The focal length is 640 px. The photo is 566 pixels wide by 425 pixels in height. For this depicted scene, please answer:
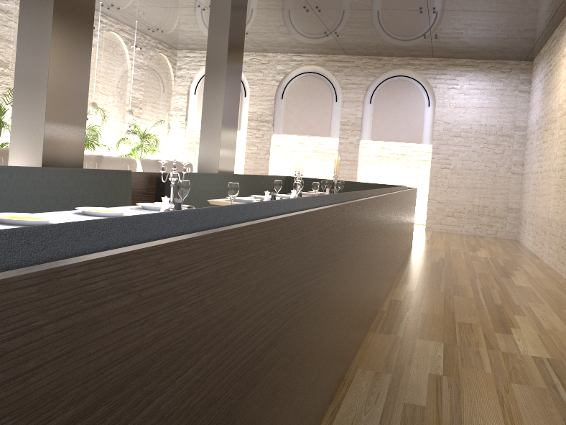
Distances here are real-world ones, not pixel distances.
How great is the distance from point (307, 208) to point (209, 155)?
6.34m

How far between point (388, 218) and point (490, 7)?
578cm

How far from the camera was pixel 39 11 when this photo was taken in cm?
495

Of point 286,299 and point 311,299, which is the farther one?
point 311,299

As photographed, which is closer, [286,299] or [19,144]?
[286,299]

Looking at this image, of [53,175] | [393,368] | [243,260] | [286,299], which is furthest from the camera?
[53,175]

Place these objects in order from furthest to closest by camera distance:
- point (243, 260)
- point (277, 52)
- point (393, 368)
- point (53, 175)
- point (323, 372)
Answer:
point (277, 52) > point (53, 175) > point (393, 368) > point (323, 372) > point (243, 260)

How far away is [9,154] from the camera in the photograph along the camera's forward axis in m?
5.07

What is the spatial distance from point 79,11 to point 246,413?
14.8 feet

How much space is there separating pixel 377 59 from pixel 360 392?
12.1 m

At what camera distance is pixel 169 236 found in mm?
1381

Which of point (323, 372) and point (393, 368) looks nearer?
point (323, 372)

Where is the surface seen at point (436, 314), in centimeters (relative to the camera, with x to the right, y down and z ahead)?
(129, 86, 545)

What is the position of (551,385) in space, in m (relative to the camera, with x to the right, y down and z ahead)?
(1.56, 1.00, 3.77)

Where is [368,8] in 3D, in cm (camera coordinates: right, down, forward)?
(142, -335, 1039)

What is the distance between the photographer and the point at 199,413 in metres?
1.33

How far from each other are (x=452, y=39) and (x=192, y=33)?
5409 mm

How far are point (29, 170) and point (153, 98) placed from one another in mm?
10713

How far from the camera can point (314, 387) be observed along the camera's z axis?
2.65m

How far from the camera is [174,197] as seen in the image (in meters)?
6.41

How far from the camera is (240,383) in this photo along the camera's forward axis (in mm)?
1600

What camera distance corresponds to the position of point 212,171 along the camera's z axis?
8943 mm

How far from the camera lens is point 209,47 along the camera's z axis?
8869 millimetres
